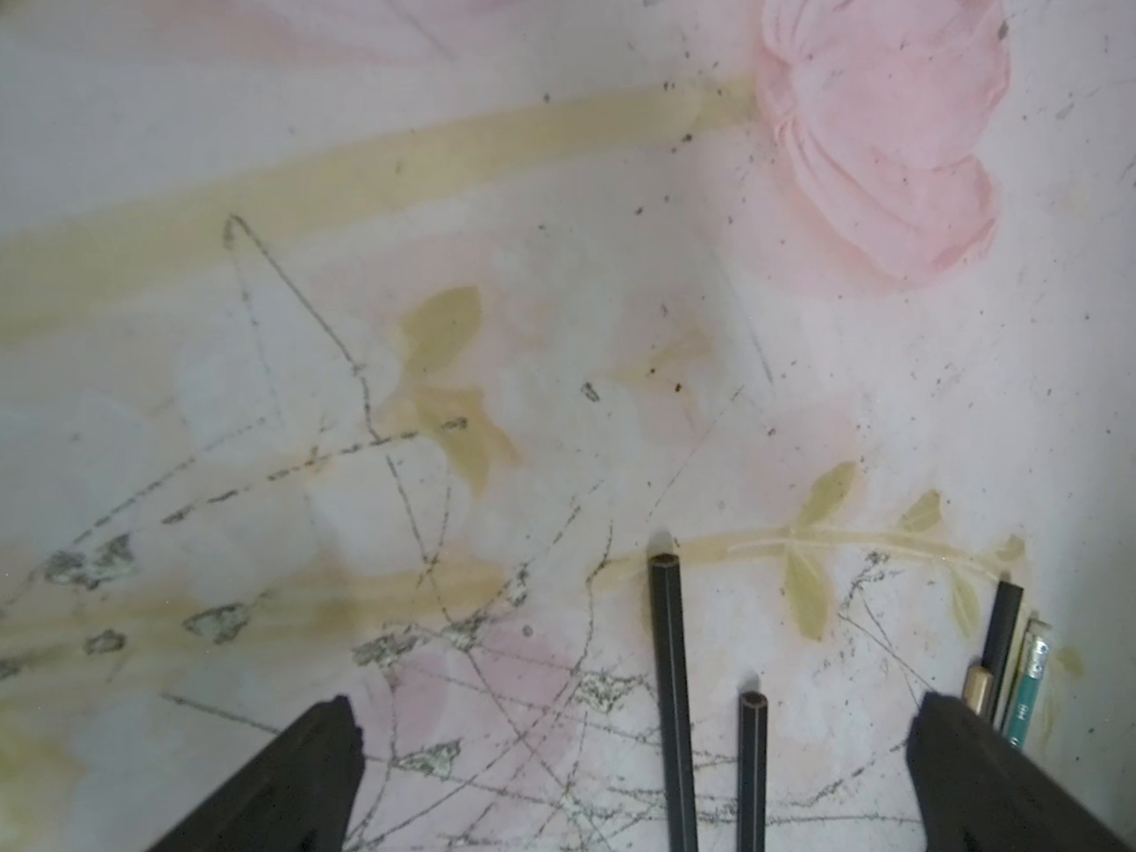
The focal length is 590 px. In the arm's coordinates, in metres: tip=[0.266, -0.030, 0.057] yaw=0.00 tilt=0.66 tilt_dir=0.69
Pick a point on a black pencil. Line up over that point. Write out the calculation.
Black pencil: at (661, 569)
Going straight down, the gripper lands at: (542, 635)
Error right in the picture ≈ 0.027 m
Error up in the picture ≈ 0.010 m
Picture right, in the arm's axes = (cos(yaw), sin(yaw)) = (cos(0.00), sin(0.00)) = (1.000, 0.000)
Picture up, in the arm's axes = (-sin(yaw), cos(yaw)) = (0.000, 1.000)
Move = error right * picture right + error up * picture up = 0.027 * (1.000, 0.000) + 0.010 * (0.000, 1.000) = (0.027, 0.010) m
Target = tip + move = (0.266, -0.030) + (0.027, 0.010) = (0.293, -0.020) m
Length of the move = sqrt(0.027^2 + 0.010^2) = 0.029 m
Lined up before the move (within 0.02 m)? 0.029 >= 0.02, so no
